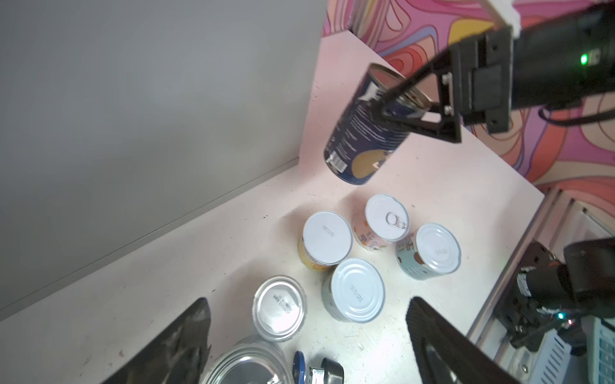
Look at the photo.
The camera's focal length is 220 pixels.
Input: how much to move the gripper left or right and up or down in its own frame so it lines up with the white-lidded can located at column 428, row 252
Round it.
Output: right by 7 inches, then down by 6 inches
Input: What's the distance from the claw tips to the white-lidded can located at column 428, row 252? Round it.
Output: 12 inches
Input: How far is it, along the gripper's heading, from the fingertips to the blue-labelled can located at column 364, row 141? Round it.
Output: 6 inches
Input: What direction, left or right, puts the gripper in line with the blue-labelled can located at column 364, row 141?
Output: right
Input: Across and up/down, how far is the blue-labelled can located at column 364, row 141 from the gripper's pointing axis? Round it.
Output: right by 2 inches, then up by 1 inch
